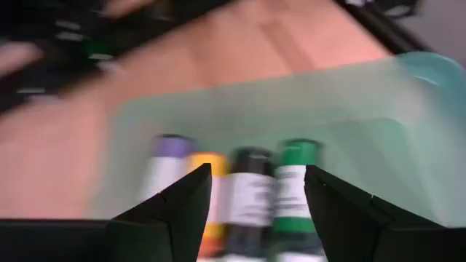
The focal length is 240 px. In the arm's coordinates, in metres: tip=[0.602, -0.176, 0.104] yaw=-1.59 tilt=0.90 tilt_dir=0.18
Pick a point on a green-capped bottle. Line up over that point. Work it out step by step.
Green-capped bottle: at (294, 191)
Going straight down, the gripper lands at: (273, 208)
Gap right in the picture ≈ 0.016 m
Gap up in the picture ≈ 0.010 m
Picture right, in the arm's axes = (cos(yaw), sin(yaw)) = (cos(-1.59), sin(-1.59)) = (-0.019, -1.000)
Picture up, in the arm's axes = (-sin(yaw), cos(yaw)) = (1.000, -0.019)
Move = gap right × picture right + gap up × picture up = 0.016 × (-0.019, -1.000) + 0.010 × (1.000, -0.019) = (0.010, -0.016) m
New position = tip + move = (0.602, -0.176) + (0.010, -0.016) = (0.612, -0.192) m
Distance to move = √(0.010² + (-0.016)²) = 0.019 m
Lined up already (within 0.02 m)? 0.019 < 0.02, so yes
